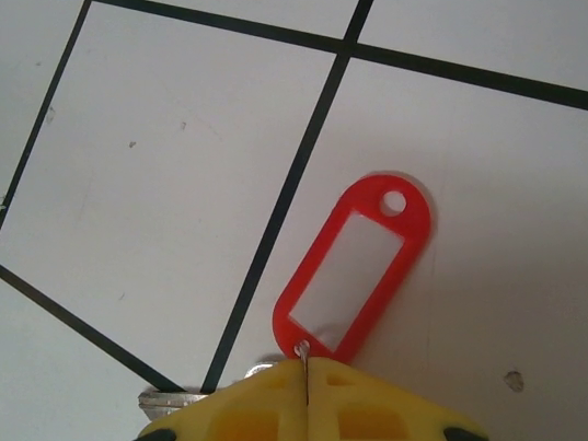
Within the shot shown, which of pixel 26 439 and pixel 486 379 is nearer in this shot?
pixel 486 379

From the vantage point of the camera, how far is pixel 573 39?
0.09 meters

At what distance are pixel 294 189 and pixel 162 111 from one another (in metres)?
0.05

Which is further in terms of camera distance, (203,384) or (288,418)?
(203,384)

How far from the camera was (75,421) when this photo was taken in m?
0.13

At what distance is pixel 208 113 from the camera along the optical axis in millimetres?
124

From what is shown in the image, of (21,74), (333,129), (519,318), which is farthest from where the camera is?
(21,74)

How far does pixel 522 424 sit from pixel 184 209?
0.10 m

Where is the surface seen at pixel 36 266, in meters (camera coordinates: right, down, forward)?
(-0.084, 0.015, 0.141)

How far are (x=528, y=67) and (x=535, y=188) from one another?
1.06 inches

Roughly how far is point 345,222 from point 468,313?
3.4 cm

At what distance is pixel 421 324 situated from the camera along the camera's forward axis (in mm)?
93

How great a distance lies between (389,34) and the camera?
0.349ft

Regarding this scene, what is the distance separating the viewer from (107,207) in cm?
13.3

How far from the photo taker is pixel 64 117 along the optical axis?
14.7 cm

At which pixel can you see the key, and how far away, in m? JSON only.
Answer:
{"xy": [172, 401], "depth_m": 0.114}

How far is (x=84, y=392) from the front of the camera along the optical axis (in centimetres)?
12.6

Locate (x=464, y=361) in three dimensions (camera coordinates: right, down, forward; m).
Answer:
(0.036, 0.029, 0.089)
